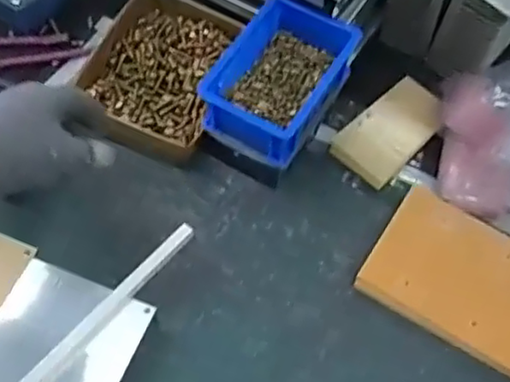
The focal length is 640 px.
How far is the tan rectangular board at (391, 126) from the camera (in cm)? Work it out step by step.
Edges: (351, 170), (430, 92)
Real size ~ 11.5 cm
Apparent size = sqrt((430 - 351)**2 + (170 - 92)**2) = 111 px
Distance = focal length * real size / apparent size = 640 * 11.5 / 111 = 66.3 cm
